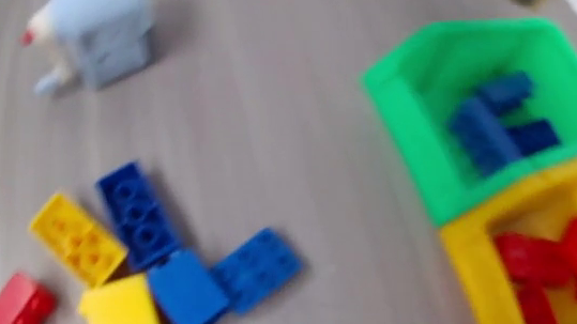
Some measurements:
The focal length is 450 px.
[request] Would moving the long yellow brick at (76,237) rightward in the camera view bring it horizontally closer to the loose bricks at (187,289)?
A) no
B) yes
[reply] B
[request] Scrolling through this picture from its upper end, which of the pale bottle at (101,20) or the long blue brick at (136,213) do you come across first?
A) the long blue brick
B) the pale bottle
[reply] B
